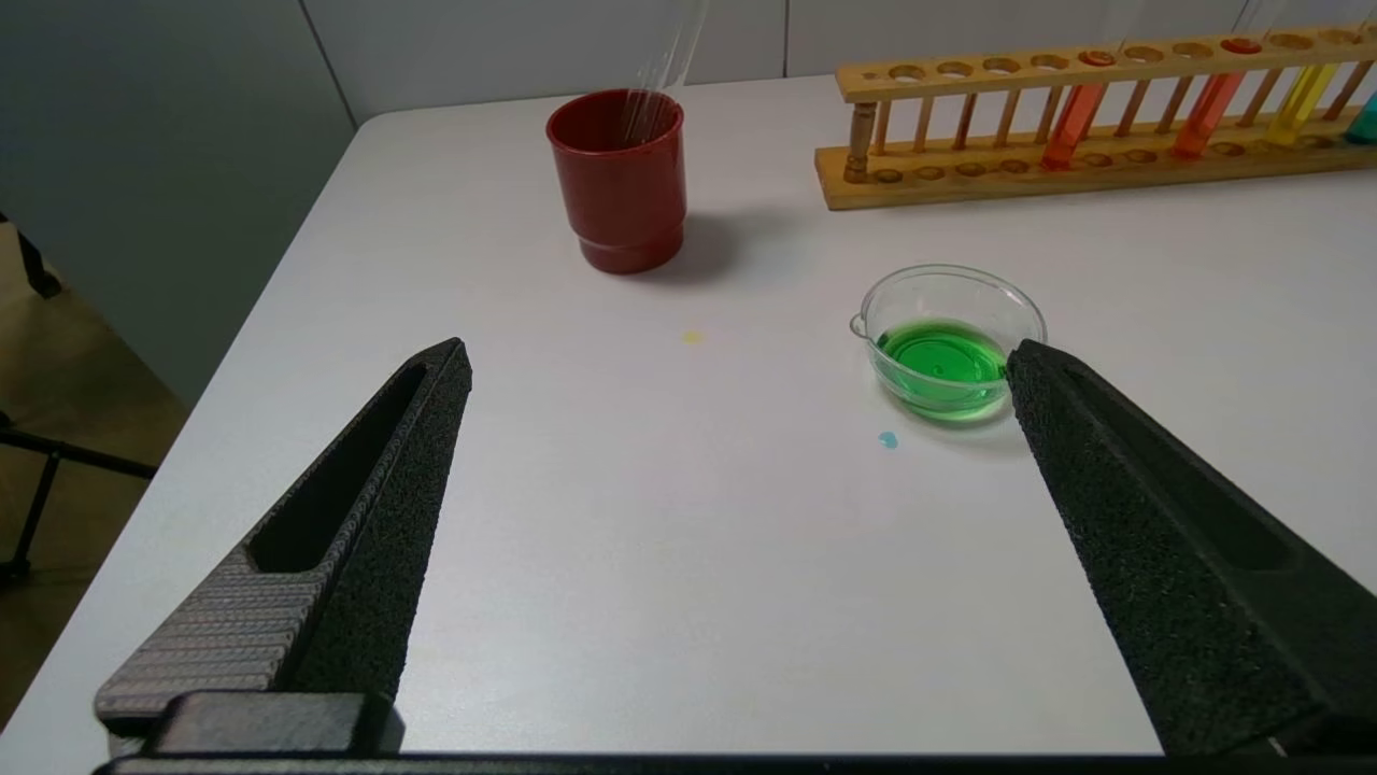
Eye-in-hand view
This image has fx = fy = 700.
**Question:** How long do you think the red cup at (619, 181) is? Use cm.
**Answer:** around 11.4 cm

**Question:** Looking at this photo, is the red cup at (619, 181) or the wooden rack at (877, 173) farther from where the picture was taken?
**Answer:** the wooden rack

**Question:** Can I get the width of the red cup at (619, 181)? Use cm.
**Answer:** around 7.3 cm

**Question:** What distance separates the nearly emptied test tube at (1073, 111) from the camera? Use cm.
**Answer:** around 45.5 cm

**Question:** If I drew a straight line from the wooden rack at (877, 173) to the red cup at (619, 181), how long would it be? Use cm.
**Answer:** around 20.1 cm

